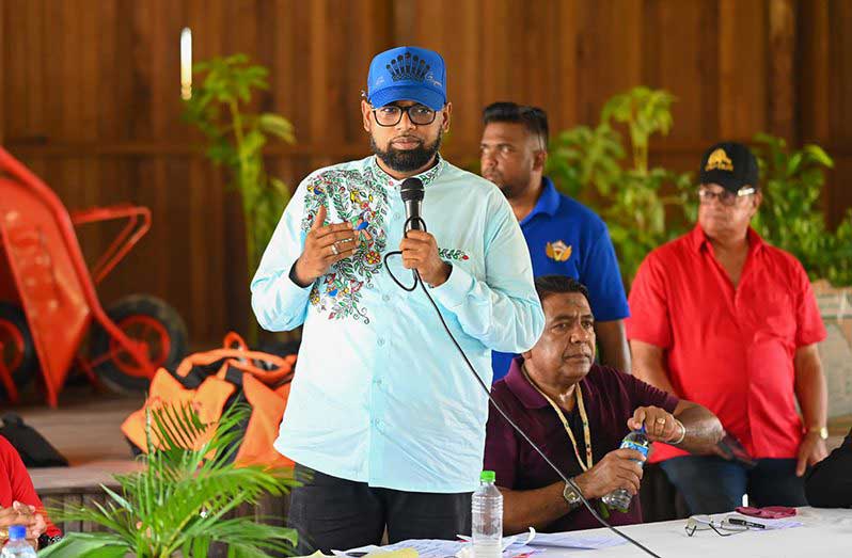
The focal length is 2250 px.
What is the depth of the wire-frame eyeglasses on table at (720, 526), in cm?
461.1
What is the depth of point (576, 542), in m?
4.322
